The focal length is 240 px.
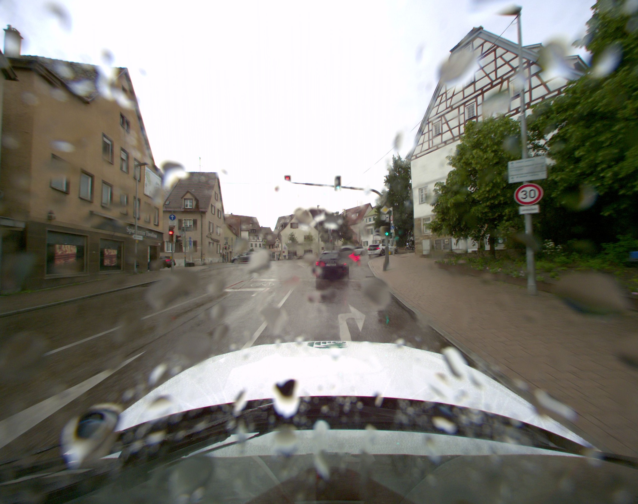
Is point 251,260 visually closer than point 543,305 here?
No

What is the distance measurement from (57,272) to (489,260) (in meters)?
20.4

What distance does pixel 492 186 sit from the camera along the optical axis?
34.9 ft

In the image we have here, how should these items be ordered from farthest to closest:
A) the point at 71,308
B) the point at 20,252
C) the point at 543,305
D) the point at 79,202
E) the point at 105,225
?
1. the point at 105,225
2. the point at 79,202
3. the point at 20,252
4. the point at 71,308
5. the point at 543,305

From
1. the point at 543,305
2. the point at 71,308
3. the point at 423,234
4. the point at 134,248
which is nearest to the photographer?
the point at 543,305

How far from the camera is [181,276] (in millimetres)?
14400

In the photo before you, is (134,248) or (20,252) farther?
(134,248)

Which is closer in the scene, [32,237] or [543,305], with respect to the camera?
[543,305]

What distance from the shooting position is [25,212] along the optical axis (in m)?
9.99

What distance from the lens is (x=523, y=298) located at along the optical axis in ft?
21.0

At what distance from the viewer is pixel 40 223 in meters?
10.5

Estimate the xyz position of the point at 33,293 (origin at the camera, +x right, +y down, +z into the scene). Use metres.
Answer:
(-11.60, 1.70, 9.54)

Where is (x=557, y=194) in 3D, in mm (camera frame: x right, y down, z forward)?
(8223, -1950, 8393)

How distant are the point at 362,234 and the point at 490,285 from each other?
60049mm

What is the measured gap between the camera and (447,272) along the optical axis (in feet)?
40.8

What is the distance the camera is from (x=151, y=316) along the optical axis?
5.70m

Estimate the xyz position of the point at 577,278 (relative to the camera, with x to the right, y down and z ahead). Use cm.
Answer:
(717, 77, 674)

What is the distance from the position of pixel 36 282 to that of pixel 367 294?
554 inches

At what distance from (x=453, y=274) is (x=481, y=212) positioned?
10.1ft

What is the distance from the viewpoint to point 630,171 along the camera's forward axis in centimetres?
518

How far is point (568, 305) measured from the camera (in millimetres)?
5554

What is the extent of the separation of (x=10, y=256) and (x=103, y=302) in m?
5.78

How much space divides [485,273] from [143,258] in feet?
77.0
